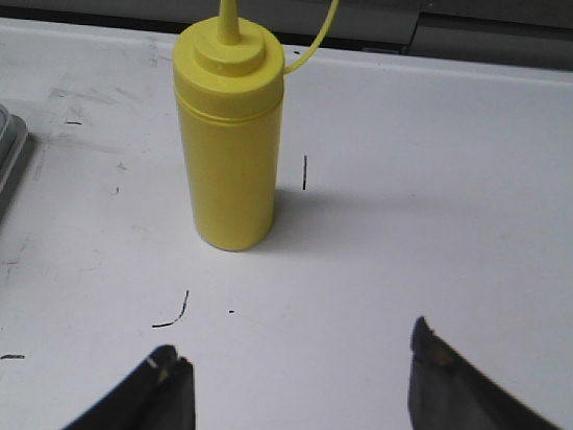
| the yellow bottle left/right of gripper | Left |
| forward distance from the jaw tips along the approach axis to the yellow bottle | 181 millimeters |
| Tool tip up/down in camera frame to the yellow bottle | Up |
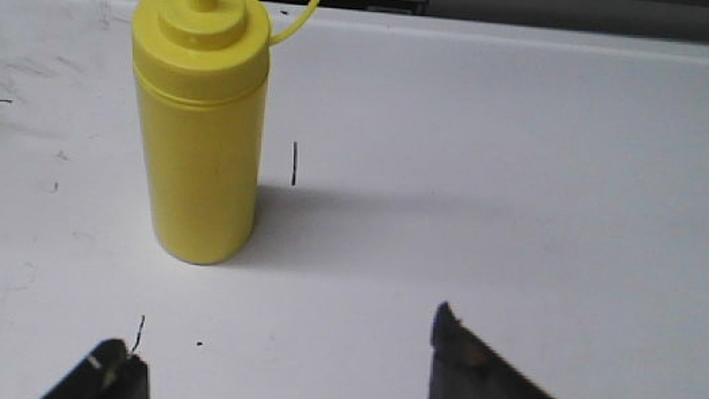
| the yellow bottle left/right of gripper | Left |
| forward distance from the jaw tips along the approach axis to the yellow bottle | 184 millimeters |
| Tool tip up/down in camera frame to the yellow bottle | Up |
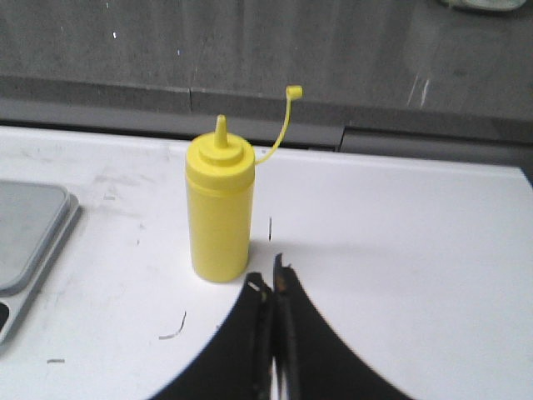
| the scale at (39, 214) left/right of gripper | Left |
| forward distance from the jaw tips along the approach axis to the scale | 314 millimeters |
